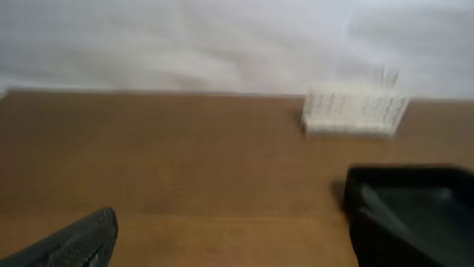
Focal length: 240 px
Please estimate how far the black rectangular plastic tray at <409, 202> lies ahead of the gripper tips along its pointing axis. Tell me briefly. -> 0.195 metres ahead.
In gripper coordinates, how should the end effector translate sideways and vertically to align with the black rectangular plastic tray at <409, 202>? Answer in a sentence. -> The gripper should go 0.232 metres right and 0.156 metres down.
